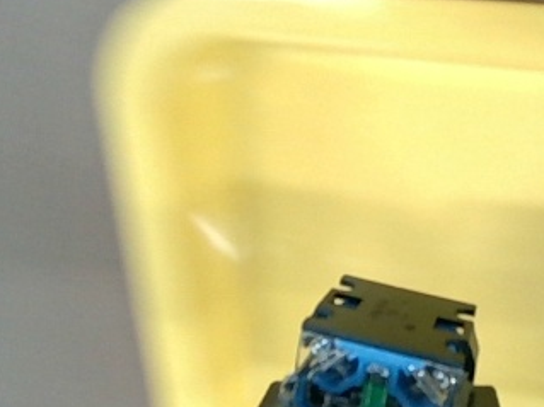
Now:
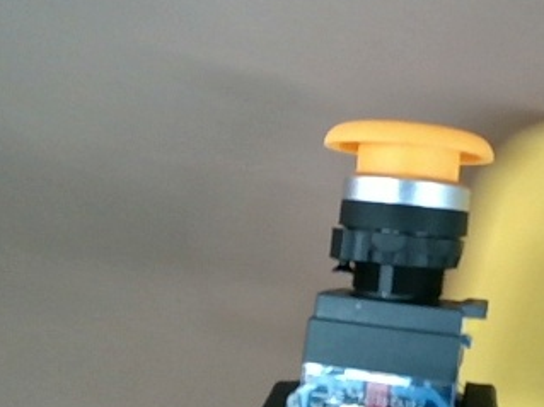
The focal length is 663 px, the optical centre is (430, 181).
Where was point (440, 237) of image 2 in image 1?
moved
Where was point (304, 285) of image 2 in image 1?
[45, 230]
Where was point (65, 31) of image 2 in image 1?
out of view
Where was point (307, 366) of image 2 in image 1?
moved
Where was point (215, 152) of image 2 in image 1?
out of view
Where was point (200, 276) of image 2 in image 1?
out of view
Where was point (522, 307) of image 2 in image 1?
[268, 222]
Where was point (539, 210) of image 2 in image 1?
[240, 108]
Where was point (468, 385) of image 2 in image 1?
on the gripper
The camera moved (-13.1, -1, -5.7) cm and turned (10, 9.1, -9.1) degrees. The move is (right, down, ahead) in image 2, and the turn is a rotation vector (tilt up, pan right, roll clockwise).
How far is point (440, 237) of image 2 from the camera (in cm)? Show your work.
In image 1: it moved, so can't triangulate
Depth ≈ 14.1 cm
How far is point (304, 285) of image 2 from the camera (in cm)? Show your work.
In image 1: (45, 230)
Lens distortion: small
Corrected for the turn = (45, 230) rotated by (-10, -9.1, 9.1) degrees = (-136, 281)
Parallax in x = -136 - 304 = -440 px
Pixels from centre = -136 - 430 = -566 px
Depth = (focal length × move right - pixels from centre × move ahead) / parallax = (663 × (-13.1) - (-566) × (-5.7)) / (-440) = (-8685.3 - 3226.2) / (-440) = -11911.5 / (-440) = 27.1 cm
